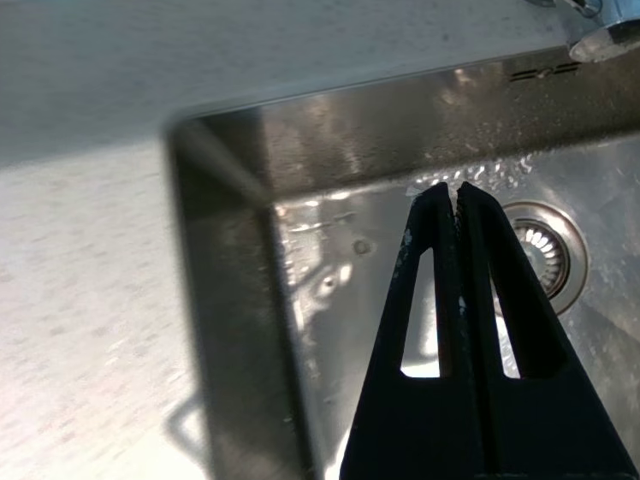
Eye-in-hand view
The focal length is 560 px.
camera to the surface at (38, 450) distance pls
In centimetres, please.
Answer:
34 cm.
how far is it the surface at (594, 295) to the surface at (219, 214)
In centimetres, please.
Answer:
33 cm.
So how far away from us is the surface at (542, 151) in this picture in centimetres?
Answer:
50 cm.
